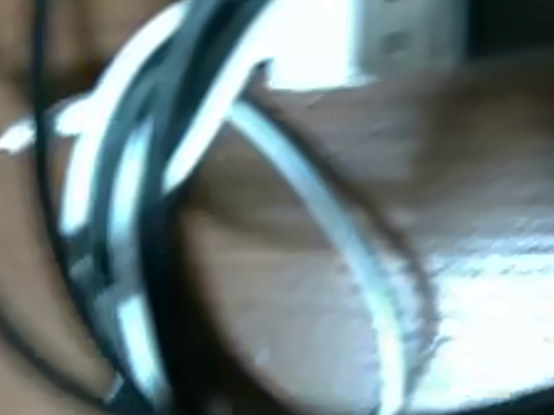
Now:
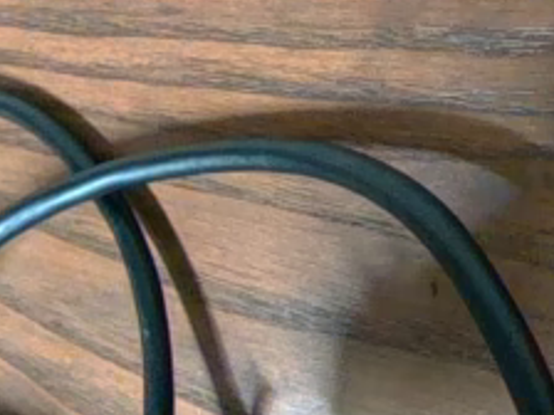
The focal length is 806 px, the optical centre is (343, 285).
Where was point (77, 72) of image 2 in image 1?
out of view
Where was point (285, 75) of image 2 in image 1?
out of view
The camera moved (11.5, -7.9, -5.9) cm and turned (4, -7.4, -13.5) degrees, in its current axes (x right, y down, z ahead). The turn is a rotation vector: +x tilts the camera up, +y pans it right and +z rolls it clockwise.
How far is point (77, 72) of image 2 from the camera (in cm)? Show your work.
In image 1: out of view, so can't triangulate
Estimated depth ≈ 12.9 cm
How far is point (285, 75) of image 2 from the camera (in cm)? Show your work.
In image 1: out of view, so can't triangulate
Estimated depth ≈ 10.7 cm
